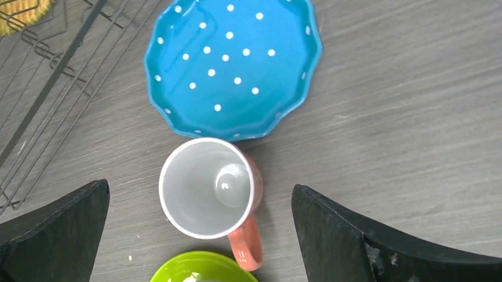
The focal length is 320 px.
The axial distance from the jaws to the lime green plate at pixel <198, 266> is 5 cm.
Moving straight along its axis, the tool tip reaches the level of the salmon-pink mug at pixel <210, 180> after 12 cm.
